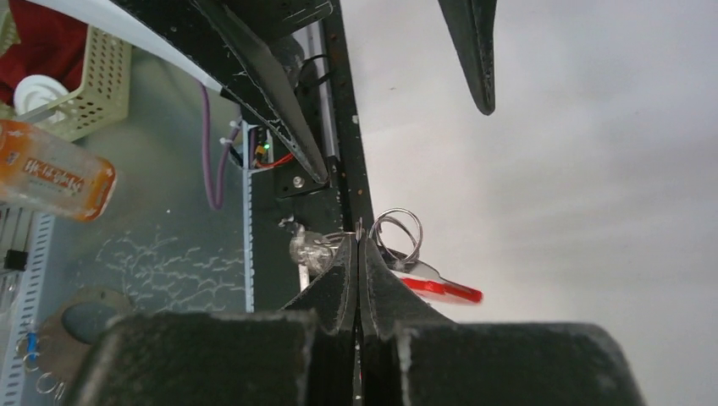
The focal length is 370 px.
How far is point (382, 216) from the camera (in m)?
0.405
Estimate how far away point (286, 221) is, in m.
0.438
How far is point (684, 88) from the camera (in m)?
0.368
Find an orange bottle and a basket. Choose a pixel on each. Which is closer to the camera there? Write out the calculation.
Orange bottle: at (58, 179), depth ≈ 46.3 cm
Basket: at (93, 107), depth ≈ 54.8 cm
Compare the depths: 46.3 < 54.8
Answer: orange bottle
